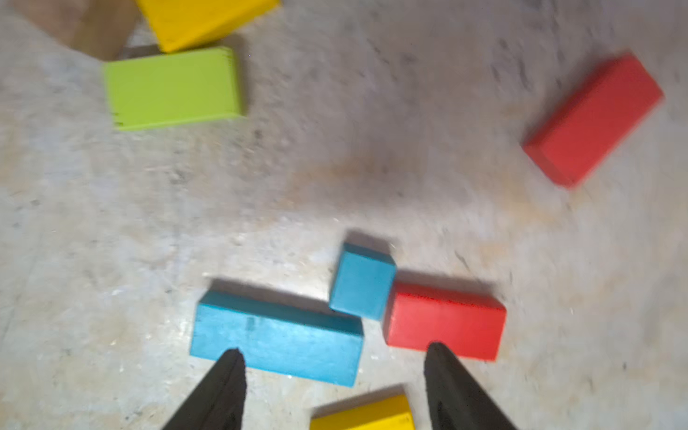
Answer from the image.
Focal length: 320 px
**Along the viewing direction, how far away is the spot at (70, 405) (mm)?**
185

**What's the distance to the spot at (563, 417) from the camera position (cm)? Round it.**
20

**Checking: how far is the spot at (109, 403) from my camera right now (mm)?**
186

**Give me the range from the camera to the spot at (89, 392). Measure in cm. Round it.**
18

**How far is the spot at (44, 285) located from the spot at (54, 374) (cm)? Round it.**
5

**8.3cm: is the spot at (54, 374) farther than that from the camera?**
Yep

